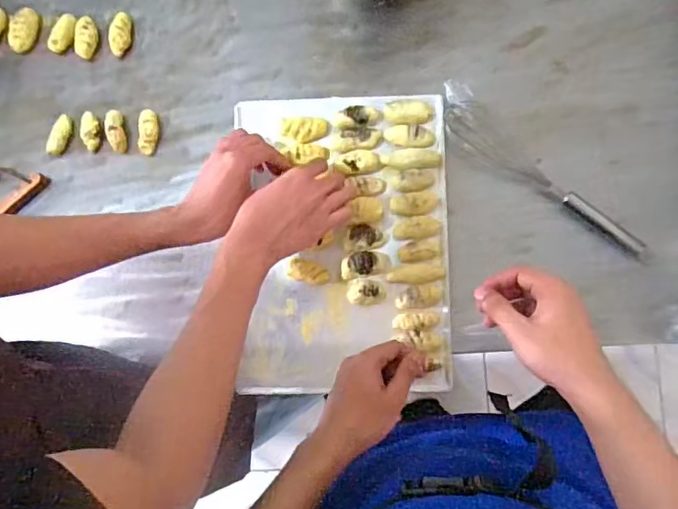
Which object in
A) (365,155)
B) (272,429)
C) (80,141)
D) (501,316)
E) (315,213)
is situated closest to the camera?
(501,316)

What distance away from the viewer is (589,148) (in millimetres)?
619

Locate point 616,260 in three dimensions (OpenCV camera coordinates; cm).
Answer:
(31.5, 0.9, 60.9)

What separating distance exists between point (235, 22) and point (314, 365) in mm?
440

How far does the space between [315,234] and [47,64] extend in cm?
46.6

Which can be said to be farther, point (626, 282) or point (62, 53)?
point (62, 53)

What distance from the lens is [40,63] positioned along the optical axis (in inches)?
29.39

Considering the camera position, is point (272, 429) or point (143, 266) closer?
point (143, 266)

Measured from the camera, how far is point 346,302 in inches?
25.33

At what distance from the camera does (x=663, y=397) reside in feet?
4.15

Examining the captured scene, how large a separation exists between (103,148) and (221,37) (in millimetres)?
208

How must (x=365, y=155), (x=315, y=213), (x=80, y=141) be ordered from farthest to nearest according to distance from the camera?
(x=80, y=141) > (x=365, y=155) > (x=315, y=213)

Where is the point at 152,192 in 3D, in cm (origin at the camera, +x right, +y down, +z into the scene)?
(-23.6, -7.6, 70.4)

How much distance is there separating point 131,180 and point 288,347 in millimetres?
300

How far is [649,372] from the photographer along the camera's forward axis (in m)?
1.27

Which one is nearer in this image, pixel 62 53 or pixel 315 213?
pixel 315 213

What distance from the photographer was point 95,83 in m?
0.73

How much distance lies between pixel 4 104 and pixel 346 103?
0.46m

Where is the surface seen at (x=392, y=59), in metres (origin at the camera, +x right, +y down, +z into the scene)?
(0.066, -0.236, 0.683)

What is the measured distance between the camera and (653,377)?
1273mm

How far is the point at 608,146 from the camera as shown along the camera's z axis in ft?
2.01

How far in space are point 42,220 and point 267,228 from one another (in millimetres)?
197

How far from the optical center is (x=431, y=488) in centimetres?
41.5
